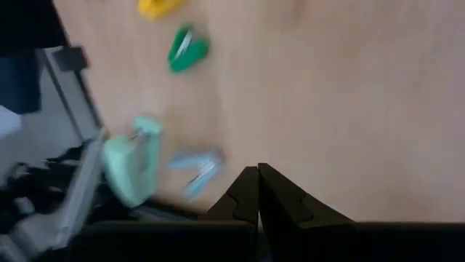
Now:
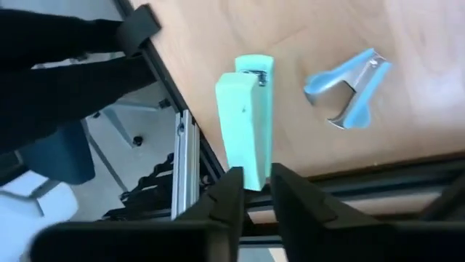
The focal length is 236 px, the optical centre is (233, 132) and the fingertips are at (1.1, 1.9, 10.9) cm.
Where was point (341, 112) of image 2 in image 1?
[188, 184]
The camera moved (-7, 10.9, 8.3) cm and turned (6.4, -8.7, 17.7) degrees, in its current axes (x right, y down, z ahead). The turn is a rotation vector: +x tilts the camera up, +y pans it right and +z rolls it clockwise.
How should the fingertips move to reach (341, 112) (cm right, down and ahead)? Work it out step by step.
Match in image 1: (188, 184)
Lens distortion: small
Corrected for the turn = (188, 184) rotated by (-6.4, 8.7, -17.7) degrees = (245, 217)
Shift in y = 217 - 112 = 105 px
Pixels from centre = 217 - 132 = 85 px
Depth = (focal length · move down - pixels from centre · move ahead) / shift = (236 · 10.9 - 85 · 8.3) / 105 = (2572.4 - 705.5) / 105 = 1866.9 / 105 = 17.8 cm
Right of the camera = (x - centre x) · depth / focal length = (341 - 233) · 17.8 / 236 = 8.1 cm
Down from the camera = (y - centre y) · depth / focal length = (112 - 132) · 17.8 / 236 = -1.5 cm
Offset = (right, down, depth) - fingertips = (8.1, -1.5, 17.8) - (1.1, 1.9, 10.9) = (7.0, -3.4, 6.9) cm
Between the fingers? no
